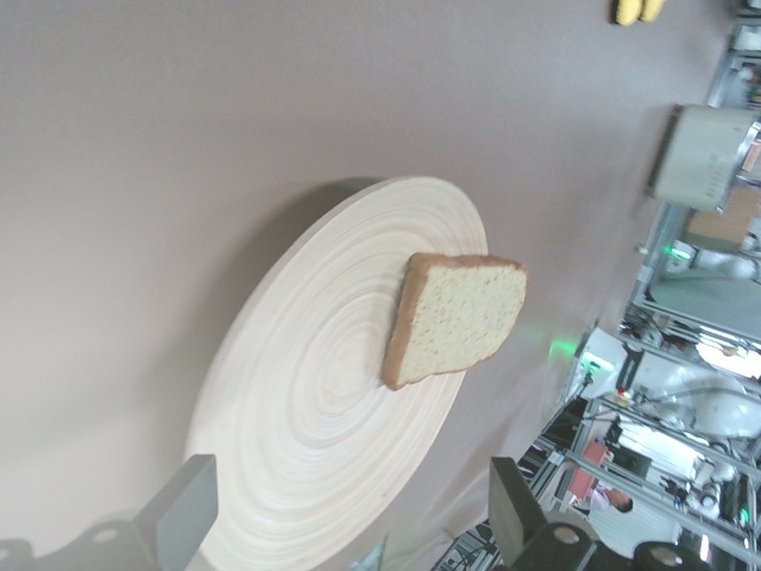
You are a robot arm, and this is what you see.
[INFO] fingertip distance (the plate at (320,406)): 17.0 centimetres
